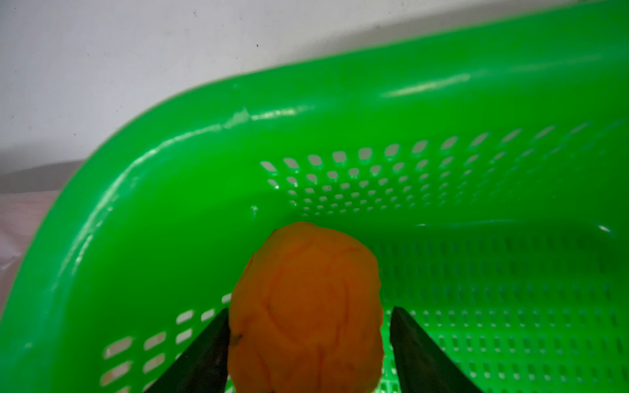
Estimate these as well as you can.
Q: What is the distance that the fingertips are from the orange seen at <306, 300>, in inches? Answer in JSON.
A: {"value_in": 0.8}
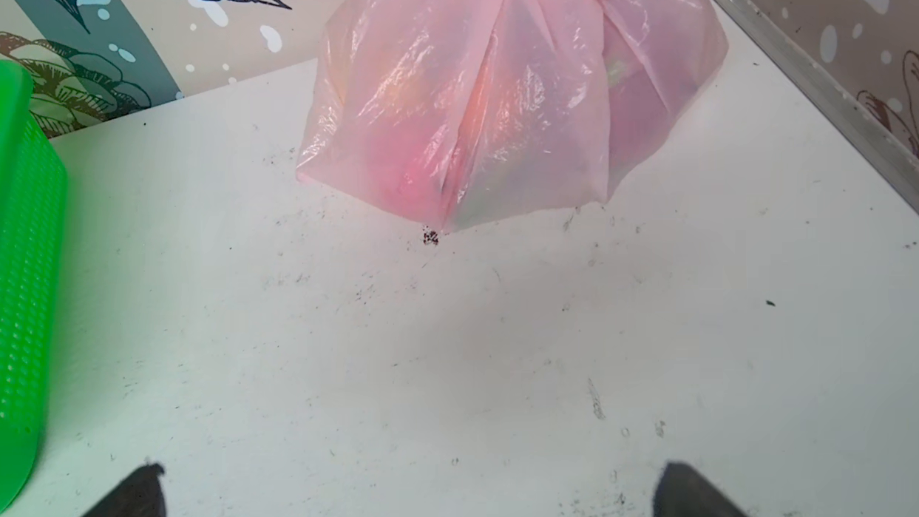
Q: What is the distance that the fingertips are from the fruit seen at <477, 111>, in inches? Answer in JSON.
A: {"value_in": 9.2}
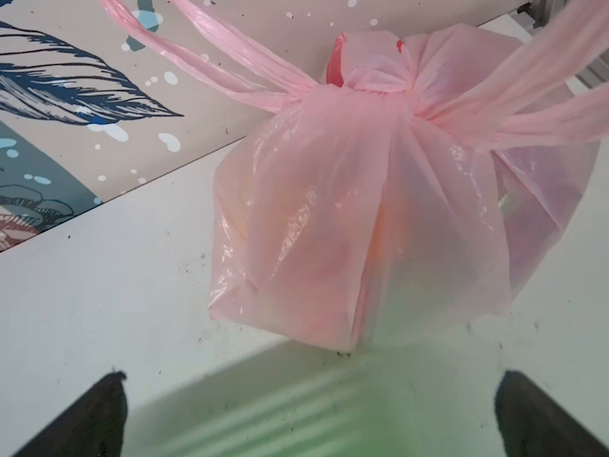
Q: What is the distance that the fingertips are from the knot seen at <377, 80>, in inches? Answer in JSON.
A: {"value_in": 6.8}
